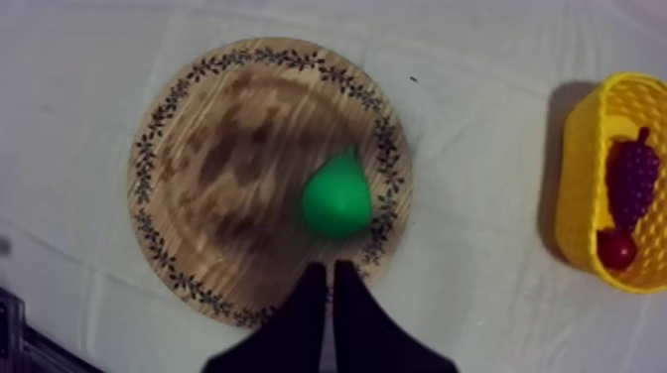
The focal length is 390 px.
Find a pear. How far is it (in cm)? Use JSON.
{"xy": [337, 198], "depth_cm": 32.8}
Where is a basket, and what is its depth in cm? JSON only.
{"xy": [574, 213], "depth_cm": 32.5}
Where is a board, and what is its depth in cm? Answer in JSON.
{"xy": [213, 149], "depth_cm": 38.7}
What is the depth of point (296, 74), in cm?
38.8
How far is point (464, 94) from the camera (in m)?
0.395
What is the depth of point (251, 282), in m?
0.376
